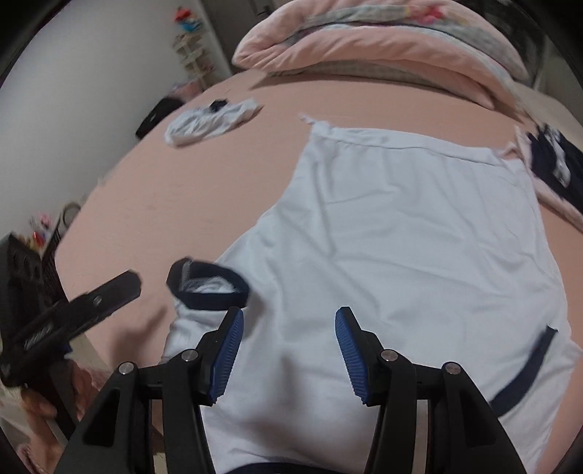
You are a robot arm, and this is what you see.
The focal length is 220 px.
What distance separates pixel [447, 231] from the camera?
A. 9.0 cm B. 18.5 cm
B
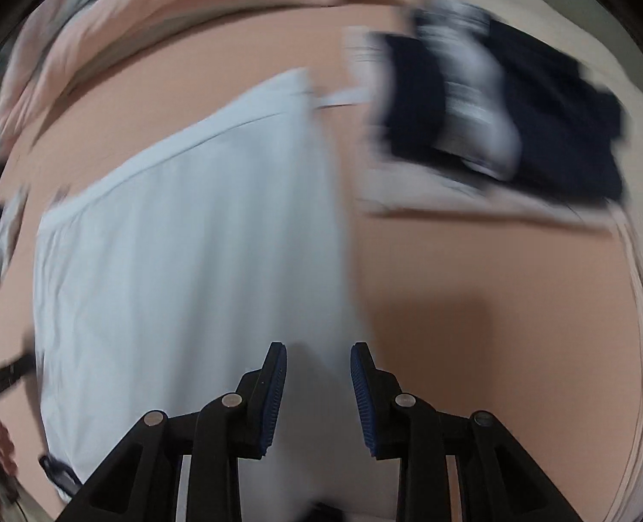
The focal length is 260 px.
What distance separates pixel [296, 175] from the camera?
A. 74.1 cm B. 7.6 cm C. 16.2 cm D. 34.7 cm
C
